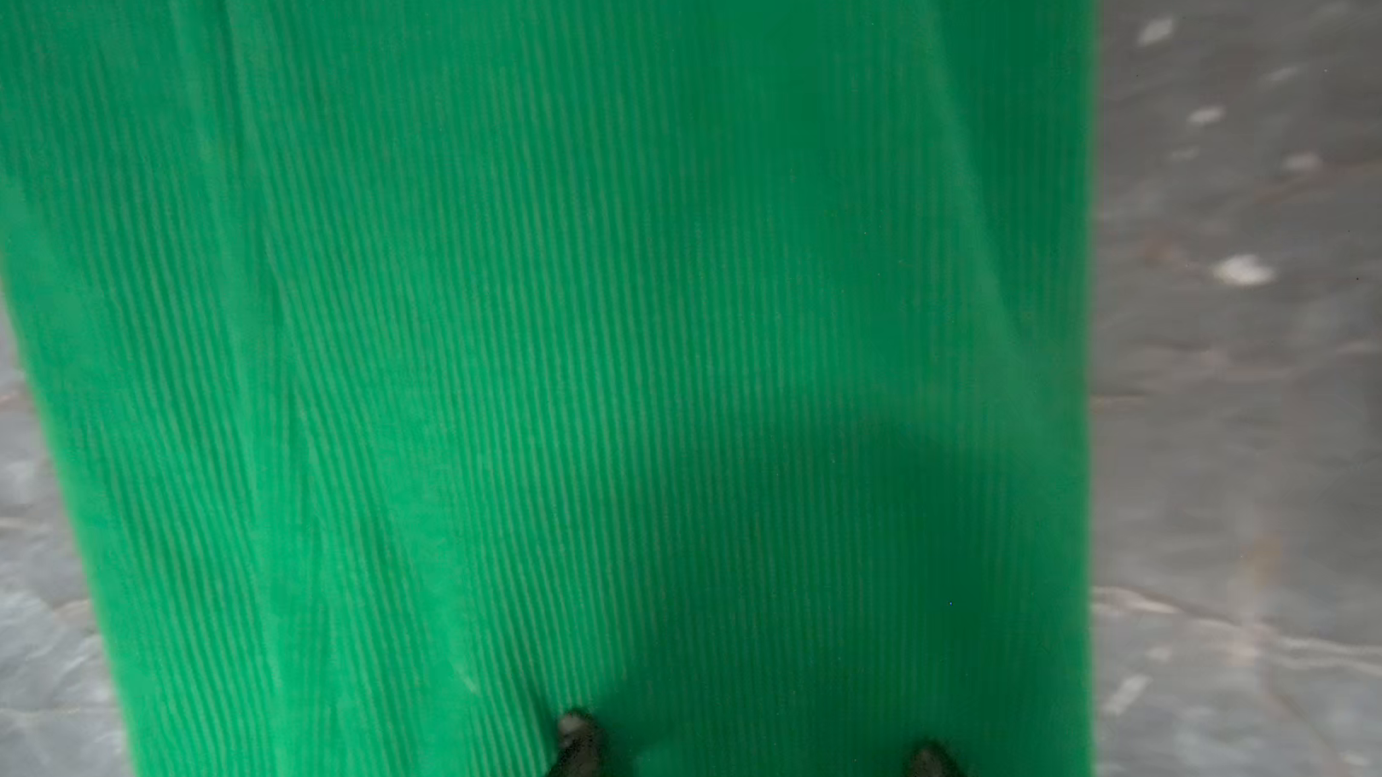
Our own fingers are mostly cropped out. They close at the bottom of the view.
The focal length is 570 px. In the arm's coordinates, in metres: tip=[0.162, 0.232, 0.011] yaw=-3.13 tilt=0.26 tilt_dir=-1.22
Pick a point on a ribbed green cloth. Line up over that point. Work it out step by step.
Ribbed green cloth: pixel (592, 285)
Where the gripper would land: (753, 763)
Offset right in the picture ≈ -0.022 m
Offset up in the picture ≈ 0.072 m
Picture right, in the arm's axes = (cos(yaw), sin(yaw)) = (cos(-3.13), sin(-3.13)) = (-1.000, -0.012)
Picture up, in the arm's axes = (-sin(yaw), cos(yaw)) = (0.012, -1.000)
Move = offset right × picture right + offset up × picture up = -0.022 × (-1.000, -0.012) + 0.072 × (0.012, -1.000) = (0.023, -0.072) m
New position = tip + move = (0.162, 0.232) + (0.023, -0.072) = (0.185, 0.160) m
Length of the move = √(0.023² + (-0.072)²) = 0.076 m
Lined up before moving (within 0.02 m)? 0.076 ≥ 0.02, so no
